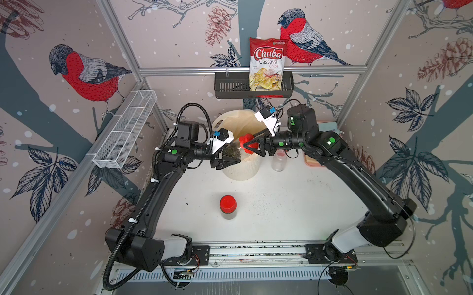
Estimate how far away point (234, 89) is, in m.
1.093
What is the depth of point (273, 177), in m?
1.001
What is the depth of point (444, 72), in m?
0.609
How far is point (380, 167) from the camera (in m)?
0.900
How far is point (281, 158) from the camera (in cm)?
94.9
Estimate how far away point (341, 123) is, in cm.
123.3
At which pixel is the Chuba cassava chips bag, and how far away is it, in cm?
(266, 55), 85.8 cm
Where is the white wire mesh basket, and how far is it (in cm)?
(125, 126), 81.1 cm
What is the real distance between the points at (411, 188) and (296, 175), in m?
0.475
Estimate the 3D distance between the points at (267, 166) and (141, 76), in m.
0.852
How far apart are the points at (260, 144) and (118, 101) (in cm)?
75.2
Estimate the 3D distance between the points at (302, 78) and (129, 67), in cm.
93.2
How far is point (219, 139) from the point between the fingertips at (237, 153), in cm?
12.6
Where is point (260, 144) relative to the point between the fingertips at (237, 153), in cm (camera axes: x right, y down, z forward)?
7.4, -3.5, -12.4
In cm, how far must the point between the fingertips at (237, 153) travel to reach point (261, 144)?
15.2
